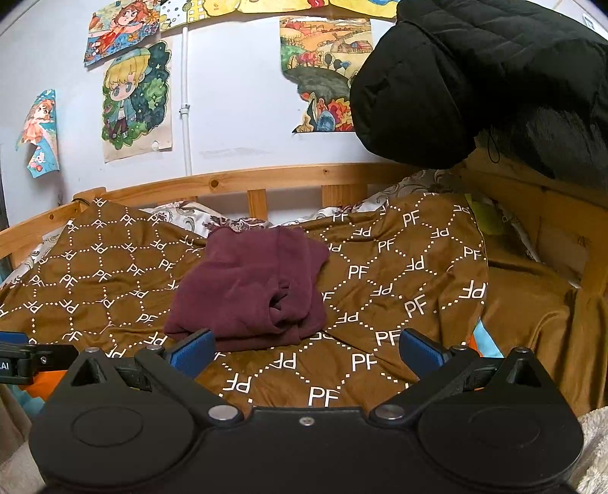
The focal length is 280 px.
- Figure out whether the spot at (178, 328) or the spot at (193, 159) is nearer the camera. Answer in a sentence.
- Of the spot at (193, 159) and the spot at (178, 328), the one in front from the camera's view is the spot at (178, 328).
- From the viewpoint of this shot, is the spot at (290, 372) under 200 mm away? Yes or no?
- No
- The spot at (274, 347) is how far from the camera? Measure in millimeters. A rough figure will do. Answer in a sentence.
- The spot at (274, 347) appears at a camera distance of 355 mm.
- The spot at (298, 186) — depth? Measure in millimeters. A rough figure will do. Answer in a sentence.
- In this image, the depth of the spot at (298, 186) is roughly 701 mm.
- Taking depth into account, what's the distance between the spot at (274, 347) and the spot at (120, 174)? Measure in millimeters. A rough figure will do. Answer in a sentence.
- As the crow flies, the spot at (274, 347) to the spot at (120, 174) is 752 mm.
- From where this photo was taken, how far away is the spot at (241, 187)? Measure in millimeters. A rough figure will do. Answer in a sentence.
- The estimated depth of the spot at (241, 187) from the camera is 695 mm.
